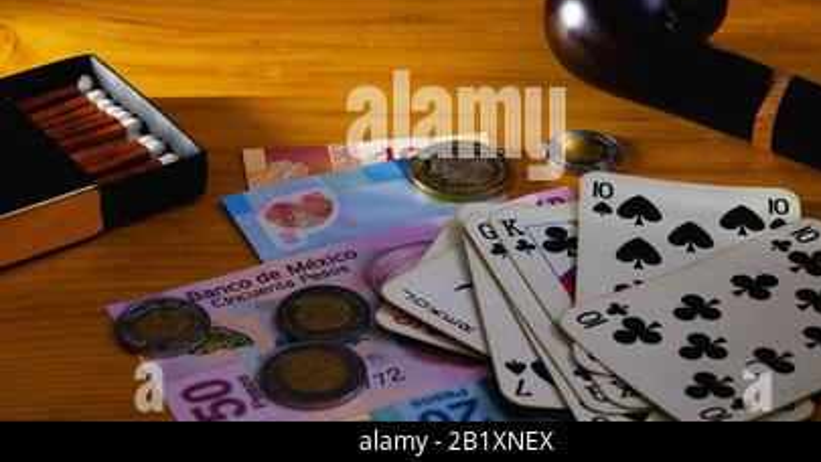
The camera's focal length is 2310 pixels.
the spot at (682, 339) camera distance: 0.55 meters
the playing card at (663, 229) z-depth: 0.59 meters
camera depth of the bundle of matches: 0.62 meters
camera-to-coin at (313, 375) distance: 0.55 meters
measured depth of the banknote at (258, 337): 0.56 meters
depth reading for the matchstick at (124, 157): 0.61 meters
